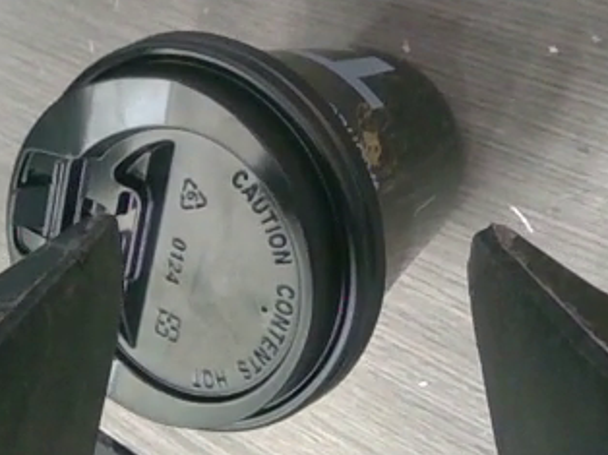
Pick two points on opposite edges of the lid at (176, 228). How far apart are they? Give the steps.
Physical size: about 7.7 cm
Endpoints: (78, 85), (289, 393)
Size in pixels = sqrt((289 - 78)^2 + (393 - 85)^2) = 373 px
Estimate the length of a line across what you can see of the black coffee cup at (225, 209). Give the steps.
Physical size: about 8.1 cm
Endpoints: (55, 103), (380, 306)
Size in pixels = sqrt((380 - 55)^2 + (306 - 103)^2) = 383 px
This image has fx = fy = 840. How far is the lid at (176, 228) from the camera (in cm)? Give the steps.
Distance = focal length * physical size / size in pixels = 840 * 7.7 / 373 = 17.3 cm
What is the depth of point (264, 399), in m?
0.17
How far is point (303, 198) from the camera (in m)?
0.16
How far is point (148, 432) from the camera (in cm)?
36.2
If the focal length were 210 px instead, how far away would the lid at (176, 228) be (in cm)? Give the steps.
Distance = focal length * physical size / size in pixels = 210 * 7.7 / 373 = 4.3 cm
